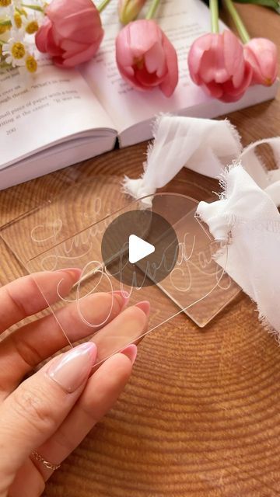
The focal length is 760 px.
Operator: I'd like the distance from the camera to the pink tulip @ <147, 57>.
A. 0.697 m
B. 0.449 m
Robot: B
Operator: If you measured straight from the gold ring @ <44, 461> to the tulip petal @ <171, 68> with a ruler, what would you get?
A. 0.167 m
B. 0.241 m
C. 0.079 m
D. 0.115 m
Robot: B
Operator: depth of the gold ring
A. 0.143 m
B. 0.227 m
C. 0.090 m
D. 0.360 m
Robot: D
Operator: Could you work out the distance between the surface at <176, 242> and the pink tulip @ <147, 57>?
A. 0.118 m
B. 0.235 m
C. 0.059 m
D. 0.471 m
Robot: A
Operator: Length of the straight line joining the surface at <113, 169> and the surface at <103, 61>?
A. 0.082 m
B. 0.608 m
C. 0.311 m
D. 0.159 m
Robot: A
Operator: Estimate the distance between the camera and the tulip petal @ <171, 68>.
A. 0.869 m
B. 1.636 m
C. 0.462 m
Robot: C
